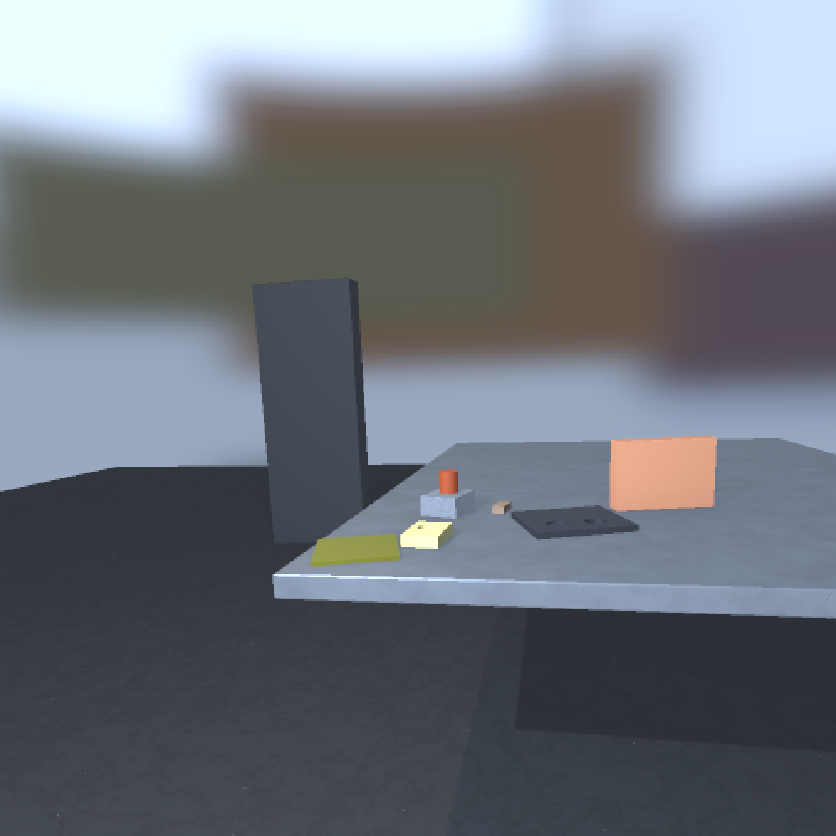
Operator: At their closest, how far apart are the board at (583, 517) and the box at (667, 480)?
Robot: 22 millimetres
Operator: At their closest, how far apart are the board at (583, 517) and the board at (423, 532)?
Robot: 103 millimetres
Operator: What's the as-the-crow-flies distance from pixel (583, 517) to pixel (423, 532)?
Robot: 240 millimetres
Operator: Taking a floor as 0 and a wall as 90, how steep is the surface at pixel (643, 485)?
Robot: 90 degrees
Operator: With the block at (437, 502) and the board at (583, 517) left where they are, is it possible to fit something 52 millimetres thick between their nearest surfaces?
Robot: yes
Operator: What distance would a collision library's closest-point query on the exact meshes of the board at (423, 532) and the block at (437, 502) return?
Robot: 85 millimetres
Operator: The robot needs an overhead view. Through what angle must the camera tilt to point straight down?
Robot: 86 degrees
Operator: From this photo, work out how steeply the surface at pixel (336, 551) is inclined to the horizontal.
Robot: 0 degrees
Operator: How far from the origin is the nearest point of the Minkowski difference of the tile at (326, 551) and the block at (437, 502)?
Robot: 121 millimetres
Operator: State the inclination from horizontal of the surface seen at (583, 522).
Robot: 4 degrees
